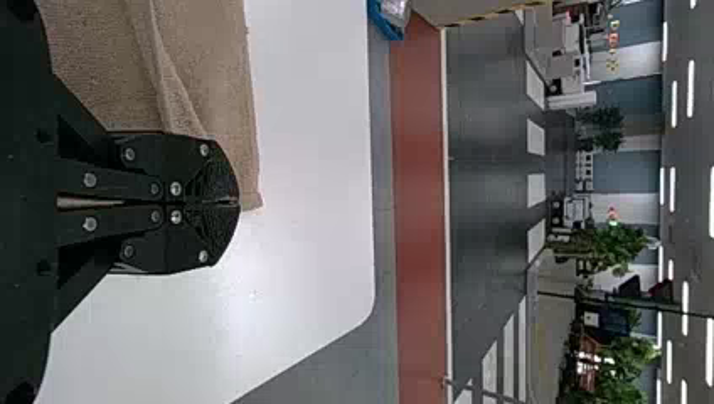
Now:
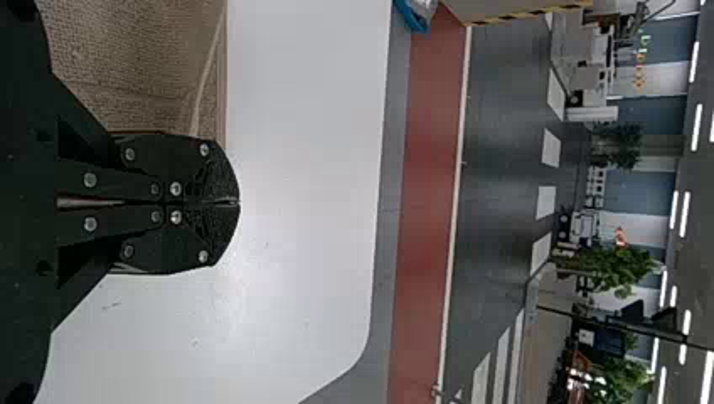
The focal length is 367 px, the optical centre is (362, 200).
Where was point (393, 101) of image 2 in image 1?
[377, 107]
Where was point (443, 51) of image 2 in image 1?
[420, 55]
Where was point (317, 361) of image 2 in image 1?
[334, 314]
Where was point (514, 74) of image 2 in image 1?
[491, 70]
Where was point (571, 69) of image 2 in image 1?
[546, 60]
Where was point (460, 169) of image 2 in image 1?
[448, 165]
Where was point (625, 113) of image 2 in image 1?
[604, 96]
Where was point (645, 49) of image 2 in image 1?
[616, 34]
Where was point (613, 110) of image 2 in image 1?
[592, 94]
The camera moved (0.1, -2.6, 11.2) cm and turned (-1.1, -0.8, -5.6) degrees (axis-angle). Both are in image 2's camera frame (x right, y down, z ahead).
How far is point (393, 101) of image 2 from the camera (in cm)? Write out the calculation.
Match in image 1: (377, 107)
Lens distortion: small
Without the rotation = (377, 107) rotated by (1.1, 0.8, 5.6) degrees = (392, 102)
Parallax in x = 392 - 393 = -1 px, too small to triangulate
Depth ~ 199.9 cm
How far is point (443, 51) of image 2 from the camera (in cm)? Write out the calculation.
Match in image 1: (420, 55)
Lens distortion: small
Without the rotation = (420, 55) rotated by (1.1, 0.8, 5.6) degrees = (440, 53)
Parallax in x = 440 - 443 = -3 px, too small to triangulate
Depth ~ 247.8 cm
